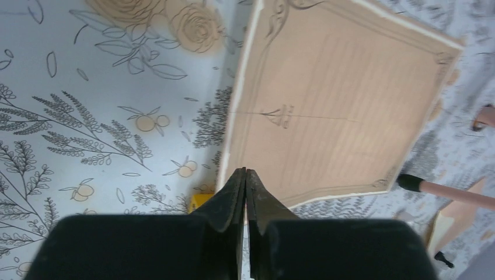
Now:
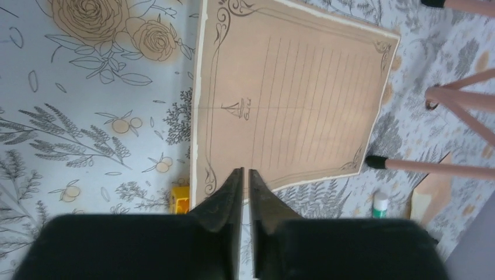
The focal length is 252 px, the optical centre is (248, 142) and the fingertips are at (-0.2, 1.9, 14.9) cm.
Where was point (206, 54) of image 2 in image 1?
[254, 51]
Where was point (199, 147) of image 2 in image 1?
[231, 156]
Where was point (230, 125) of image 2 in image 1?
[267, 133]
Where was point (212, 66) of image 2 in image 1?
[258, 65]
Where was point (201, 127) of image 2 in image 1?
[236, 133]
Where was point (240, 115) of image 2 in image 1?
[279, 123]
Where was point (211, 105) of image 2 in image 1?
[250, 110]
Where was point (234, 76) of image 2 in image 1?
[280, 78]
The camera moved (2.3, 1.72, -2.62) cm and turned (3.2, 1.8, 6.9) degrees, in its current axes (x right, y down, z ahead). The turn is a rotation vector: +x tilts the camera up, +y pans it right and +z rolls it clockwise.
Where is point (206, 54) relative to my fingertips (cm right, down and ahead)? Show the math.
Same point in image 1: (254, 51)
Lens distortion: small
Without the rotation = (254, 51) rotated by (-3.2, -1.8, -6.9) degrees = (236, 67)
Disparity in x = 236 - 206 = 30 px
Pixels from centre = 236 - 248 = -12 px
Depth = (focal length * move right - pixels from centre * move ahead) / disparity = (252 * 2.3 - (-12) * (-2.62)) / 30 = (579.6 - 31.44) / 30 = 548.16 / 30 = 18.3 cm
Right of the camera = (x - centre x) * depth / focal length = (206 - 248) * 18.3 / 252 = -3.1 cm
Down from the camera = (y - centre y) * depth / focal length = (54 - 142) * 18.3 / 252 = -6.4 cm
Offset = (right, down, depth) - fingertips = (-3.1, -6.4, 18.3) - (-0.2, 1.9, 14.9) = (-2.9, -8.3, 3.4) cm
Would closing now pinch that exact spot? no
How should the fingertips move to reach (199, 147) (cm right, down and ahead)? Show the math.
Same point in image 1: (231, 156)
Lens distortion: small
Without the rotation = (231, 156) rotated by (-3.2, -1.8, -6.9) degrees = (226, 173)
Disparity in x = 226 - 199 = 27 px
Pixels from centre = 226 - 248 = -22 px
Depth = (focal length * move right - pixels from centre * move ahead) / disparity = (252 * 2.3 - (-22) * (-2.62)) / 27 = (579.6 - 57.64) / 27 = 521.96 / 27 = 19.3 cm
Right of the camera = (x - centre x) * depth / focal length = (199 - 248) * 19.3 / 252 = -3.8 cm
Down from the camera = (y - centre y) * depth / focal length = (147 - 142) * 19.3 / 252 = 0.4 cm
Offset = (right, down, depth) - fingertips = (-3.8, 0.4, 19.3) - (-0.2, 1.9, 14.9) = (-3.6, -1.5, 4.4) cm
Would closing now pinch that exact spot? no
